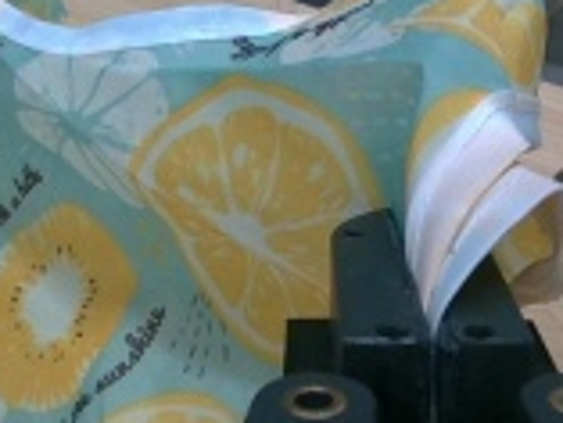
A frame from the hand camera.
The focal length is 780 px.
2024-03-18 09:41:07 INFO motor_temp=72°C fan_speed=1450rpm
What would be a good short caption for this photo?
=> Gripper holding fruit-print fabric
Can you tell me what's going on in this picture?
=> A black gripper is pinching the white-edged part of a teal fabric item printed with yellow fruit slices and cursive writing.
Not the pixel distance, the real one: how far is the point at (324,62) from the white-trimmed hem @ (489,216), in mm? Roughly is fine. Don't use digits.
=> sixty-one millimetres
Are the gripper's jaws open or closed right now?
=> Closed, pinching the material
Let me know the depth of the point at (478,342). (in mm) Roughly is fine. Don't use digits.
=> seventy-six millimetres
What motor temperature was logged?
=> 72°C
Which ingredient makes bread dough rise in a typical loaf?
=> Yeast
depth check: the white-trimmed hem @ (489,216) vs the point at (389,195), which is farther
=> the point at (389,195)
